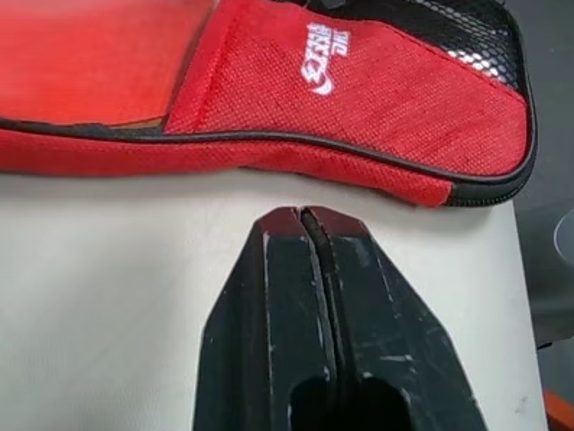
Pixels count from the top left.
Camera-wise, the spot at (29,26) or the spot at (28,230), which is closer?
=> It's the spot at (28,230).
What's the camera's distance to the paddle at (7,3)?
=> Its depth is about 175 millimeters.
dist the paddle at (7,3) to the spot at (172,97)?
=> Roughly 63 millimeters.
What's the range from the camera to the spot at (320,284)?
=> The camera is 72 millimeters from the spot at (320,284).
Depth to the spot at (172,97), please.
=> 173 millimeters, roughly.
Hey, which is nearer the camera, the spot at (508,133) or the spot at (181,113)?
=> I'd say the spot at (181,113).
